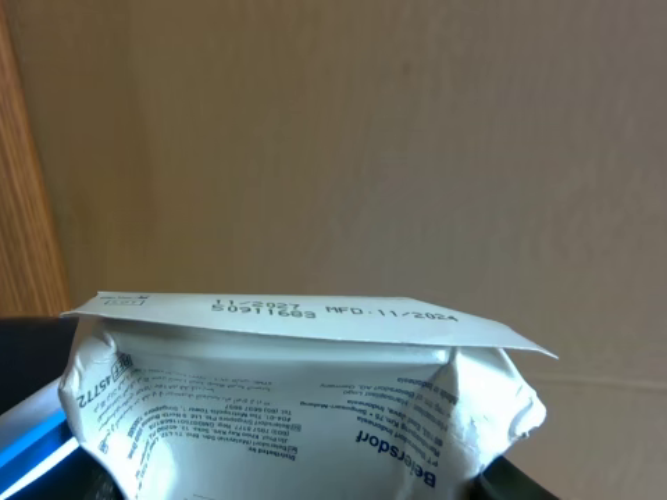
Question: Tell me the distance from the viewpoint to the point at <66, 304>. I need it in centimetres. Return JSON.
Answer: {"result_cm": 21}

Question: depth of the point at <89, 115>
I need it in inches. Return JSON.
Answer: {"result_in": 7}

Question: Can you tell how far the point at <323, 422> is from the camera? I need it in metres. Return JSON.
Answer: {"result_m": 0.07}

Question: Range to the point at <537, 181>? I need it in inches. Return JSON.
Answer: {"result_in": 7}

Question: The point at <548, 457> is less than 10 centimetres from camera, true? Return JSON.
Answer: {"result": false}

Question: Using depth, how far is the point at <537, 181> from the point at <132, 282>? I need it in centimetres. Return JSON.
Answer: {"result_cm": 19}

